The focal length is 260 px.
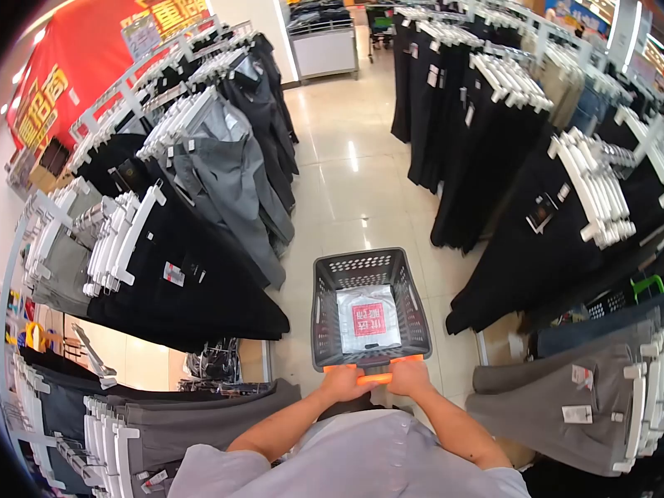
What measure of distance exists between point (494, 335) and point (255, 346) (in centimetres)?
138.8

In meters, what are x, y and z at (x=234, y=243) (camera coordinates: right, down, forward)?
(-0.429, -0.026, 1.066)

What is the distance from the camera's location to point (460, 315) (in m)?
1.24

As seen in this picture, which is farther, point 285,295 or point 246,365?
point 285,295

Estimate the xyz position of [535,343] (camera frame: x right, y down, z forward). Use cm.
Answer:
(114.1, 54.2, 102.9)

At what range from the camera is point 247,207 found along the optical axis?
98.1cm

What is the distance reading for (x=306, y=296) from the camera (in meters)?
1.57

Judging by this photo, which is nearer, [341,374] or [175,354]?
[341,374]

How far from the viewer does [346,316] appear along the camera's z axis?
134.8cm

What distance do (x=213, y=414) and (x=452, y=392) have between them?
1.23m

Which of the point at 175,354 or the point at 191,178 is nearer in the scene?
the point at 191,178

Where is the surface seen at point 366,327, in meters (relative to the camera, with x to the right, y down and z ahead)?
(0.180, 0.423, 1.315)

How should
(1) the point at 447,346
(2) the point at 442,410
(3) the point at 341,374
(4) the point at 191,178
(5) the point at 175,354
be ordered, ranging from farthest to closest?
(5) the point at 175,354 > (1) the point at 447,346 > (4) the point at 191,178 > (3) the point at 341,374 > (2) the point at 442,410

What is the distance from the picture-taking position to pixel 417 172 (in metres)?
1.72

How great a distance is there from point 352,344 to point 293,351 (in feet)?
1.24

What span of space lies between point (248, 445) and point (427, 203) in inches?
67.57

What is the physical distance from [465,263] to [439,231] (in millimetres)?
306

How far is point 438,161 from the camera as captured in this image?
4.937ft

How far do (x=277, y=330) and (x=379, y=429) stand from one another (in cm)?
111.5

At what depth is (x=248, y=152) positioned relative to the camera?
99.4cm

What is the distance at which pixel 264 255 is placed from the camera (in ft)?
4.29

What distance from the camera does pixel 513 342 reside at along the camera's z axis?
1127 millimetres

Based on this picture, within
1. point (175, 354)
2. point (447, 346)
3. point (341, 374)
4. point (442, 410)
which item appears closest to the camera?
point (442, 410)
